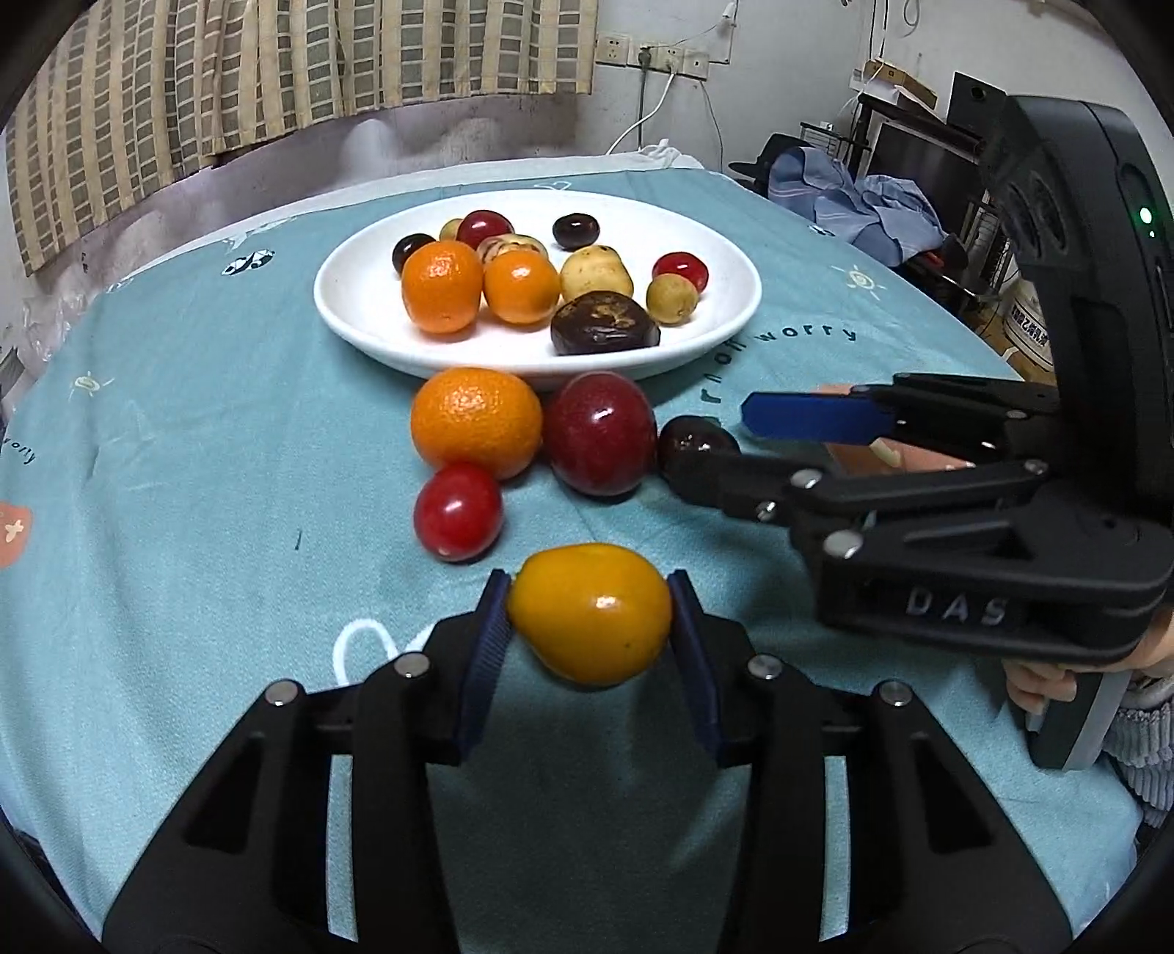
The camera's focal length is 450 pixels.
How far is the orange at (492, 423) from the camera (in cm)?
14.7
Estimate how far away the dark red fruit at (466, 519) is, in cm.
13.8
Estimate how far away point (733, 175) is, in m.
1.136
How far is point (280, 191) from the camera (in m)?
0.697
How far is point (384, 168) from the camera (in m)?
0.789
